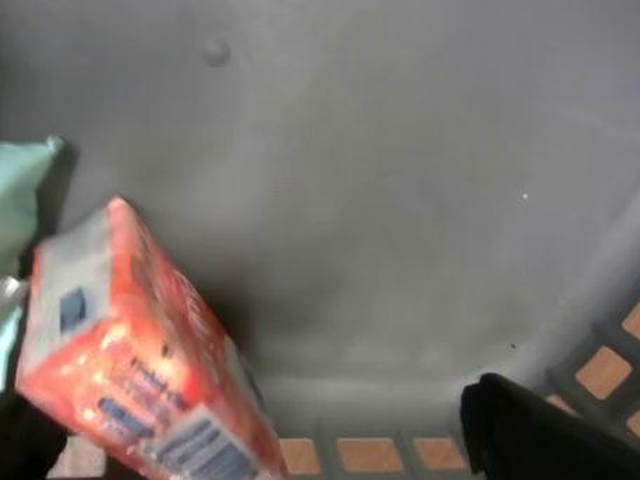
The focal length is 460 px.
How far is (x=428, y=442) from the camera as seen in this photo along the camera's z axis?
0.626 ft

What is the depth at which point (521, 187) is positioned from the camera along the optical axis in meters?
0.16

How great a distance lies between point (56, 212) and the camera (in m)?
0.11

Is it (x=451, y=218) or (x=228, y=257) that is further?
(x=451, y=218)

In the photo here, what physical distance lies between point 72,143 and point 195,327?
0.05 metres

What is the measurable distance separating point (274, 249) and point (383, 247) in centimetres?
3.8

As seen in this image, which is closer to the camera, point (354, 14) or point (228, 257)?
point (354, 14)

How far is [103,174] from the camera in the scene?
0.361 ft

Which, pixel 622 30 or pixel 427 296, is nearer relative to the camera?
pixel 622 30

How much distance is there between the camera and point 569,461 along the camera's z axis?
0.07 metres

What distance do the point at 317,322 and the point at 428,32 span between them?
96 mm

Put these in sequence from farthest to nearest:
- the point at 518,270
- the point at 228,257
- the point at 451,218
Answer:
1. the point at 518,270
2. the point at 451,218
3. the point at 228,257

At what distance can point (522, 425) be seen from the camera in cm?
8.2

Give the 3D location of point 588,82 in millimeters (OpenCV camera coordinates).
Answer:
(82, -49, 148)

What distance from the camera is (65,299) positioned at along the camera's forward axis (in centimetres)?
8.7

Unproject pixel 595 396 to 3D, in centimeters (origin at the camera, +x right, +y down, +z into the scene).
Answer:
(11.0, 6.3, 19.5)

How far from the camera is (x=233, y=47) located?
4.19 inches

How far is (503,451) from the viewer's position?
0.09 meters

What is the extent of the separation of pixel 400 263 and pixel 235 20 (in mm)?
95

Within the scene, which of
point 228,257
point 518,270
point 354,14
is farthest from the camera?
point 518,270

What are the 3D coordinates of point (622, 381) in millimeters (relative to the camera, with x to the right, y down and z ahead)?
(117, 55, 190)

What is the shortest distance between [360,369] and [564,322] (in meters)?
0.09

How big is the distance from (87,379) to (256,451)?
45 mm
